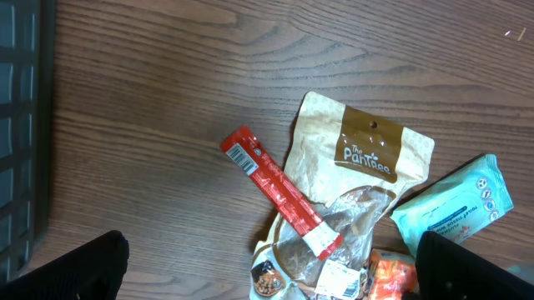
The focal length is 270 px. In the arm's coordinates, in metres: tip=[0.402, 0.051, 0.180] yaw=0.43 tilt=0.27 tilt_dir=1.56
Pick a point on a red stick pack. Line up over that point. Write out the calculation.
Red stick pack: pixel (242, 147)
Going straight down, the gripper lands at: (246, 147)
Error right in the image: about -0.004 m
Error up in the image: about 0.001 m
Image right, in the arm's axes = (cos(yaw), sin(yaw)) = (cos(0.43), sin(0.43)) = (0.909, 0.417)
Image up, in the arm's axes = (-sin(yaw), cos(yaw)) = (-0.417, 0.909)
Move = error right * image right + error up * image up = -0.004 * (0.909, 0.417) + 0.001 * (-0.417, 0.909) = (-0.004, -0.001) m
Goal = tip + move = (0.402, 0.051) + (-0.004, -0.001) = (0.398, 0.050) m
Length of the move = sqrt((-0.004)^2 + (-0.001)^2) = 0.004 m
Already lined up (within 0.02 m)? 0.004 < 0.02, so yes
